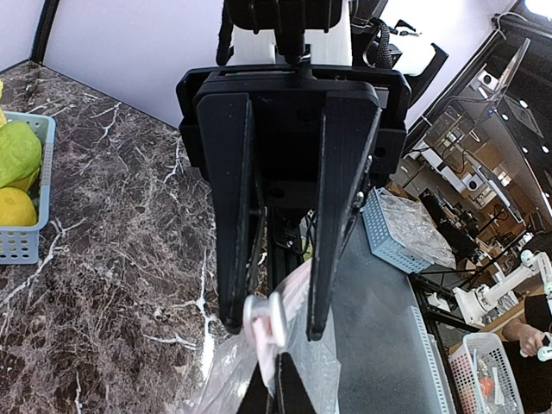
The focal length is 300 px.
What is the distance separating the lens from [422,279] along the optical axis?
815 mm

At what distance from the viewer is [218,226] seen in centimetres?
8.7

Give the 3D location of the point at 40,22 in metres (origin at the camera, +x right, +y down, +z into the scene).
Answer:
(-0.584, -0.474, 0.491)

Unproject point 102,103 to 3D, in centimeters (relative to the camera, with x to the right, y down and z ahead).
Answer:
(-37.5, -23.5, 56.6)

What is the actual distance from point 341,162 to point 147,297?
34.6 cm

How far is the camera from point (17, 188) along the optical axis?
27.0cm

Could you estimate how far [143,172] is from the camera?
505 mm

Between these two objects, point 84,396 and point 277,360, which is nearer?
point 277,360

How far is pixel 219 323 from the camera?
38.9 cm

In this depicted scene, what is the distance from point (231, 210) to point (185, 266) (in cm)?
36.4

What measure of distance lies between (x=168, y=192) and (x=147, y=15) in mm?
430

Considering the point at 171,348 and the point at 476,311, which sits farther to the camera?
the point at 476,311

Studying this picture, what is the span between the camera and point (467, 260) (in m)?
3.43

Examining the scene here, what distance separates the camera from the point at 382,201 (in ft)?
2.84

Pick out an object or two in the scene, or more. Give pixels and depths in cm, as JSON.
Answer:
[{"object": "light blue slatted plastic basket", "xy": [24, 243], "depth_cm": 24.3}, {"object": "small white rounded slider", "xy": [266, 317], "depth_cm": 8.6}, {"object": "food", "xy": [15, 153], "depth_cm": 24.2}]

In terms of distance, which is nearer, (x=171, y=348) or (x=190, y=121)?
(x=190, y=121)

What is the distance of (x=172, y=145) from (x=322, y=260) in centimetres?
59.5

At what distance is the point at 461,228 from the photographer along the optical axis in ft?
10.42
